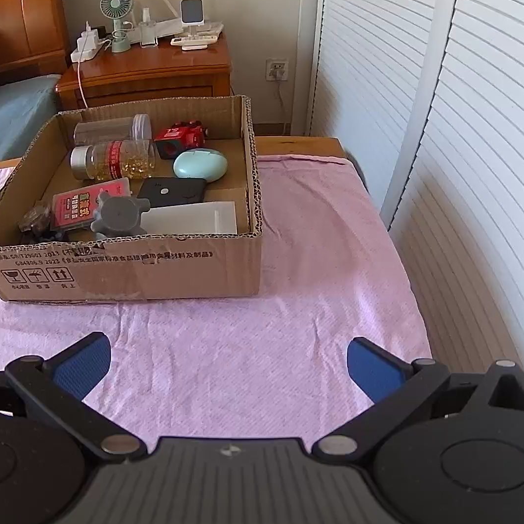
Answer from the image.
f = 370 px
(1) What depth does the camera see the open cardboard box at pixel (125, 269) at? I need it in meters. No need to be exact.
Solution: around 0.28 meters
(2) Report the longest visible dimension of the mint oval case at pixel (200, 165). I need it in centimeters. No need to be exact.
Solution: around 6 centimeters
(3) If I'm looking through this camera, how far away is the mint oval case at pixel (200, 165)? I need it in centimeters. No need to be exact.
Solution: around 39 centimeters
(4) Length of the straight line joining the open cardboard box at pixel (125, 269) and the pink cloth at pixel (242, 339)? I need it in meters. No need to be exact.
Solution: around 0.11 meters
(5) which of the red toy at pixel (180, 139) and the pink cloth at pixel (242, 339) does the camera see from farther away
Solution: the red toy
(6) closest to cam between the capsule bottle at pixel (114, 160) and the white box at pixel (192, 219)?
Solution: the white box
